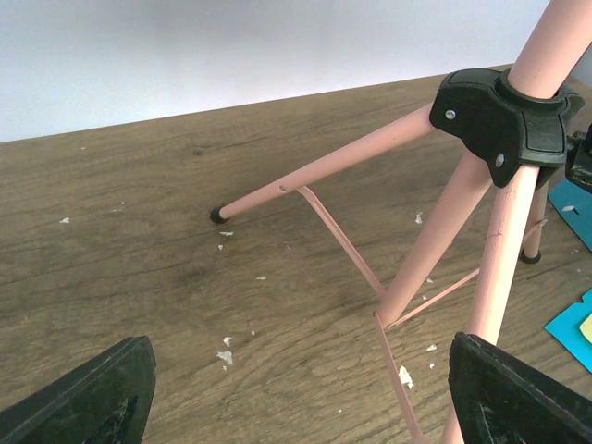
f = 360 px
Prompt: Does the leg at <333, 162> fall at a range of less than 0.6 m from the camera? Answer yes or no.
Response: yes

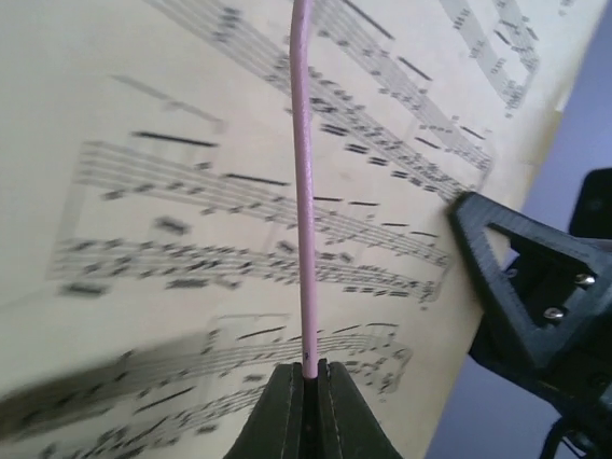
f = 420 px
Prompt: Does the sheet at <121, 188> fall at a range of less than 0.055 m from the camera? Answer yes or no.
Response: no

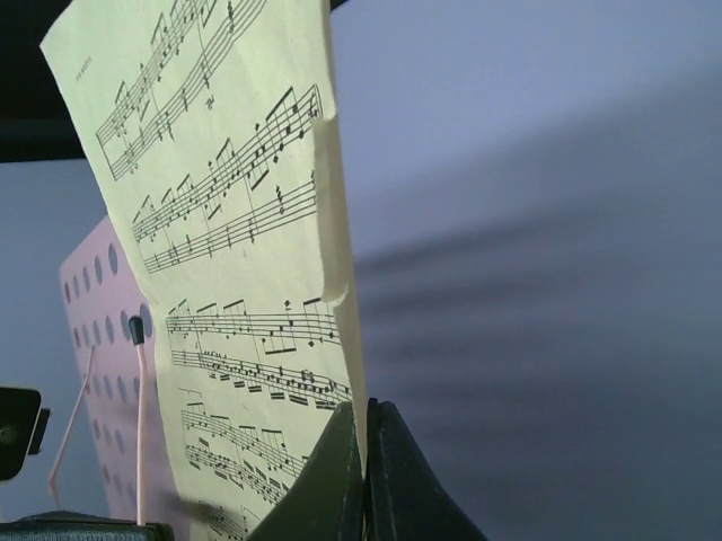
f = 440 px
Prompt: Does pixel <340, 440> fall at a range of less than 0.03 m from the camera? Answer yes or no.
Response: no

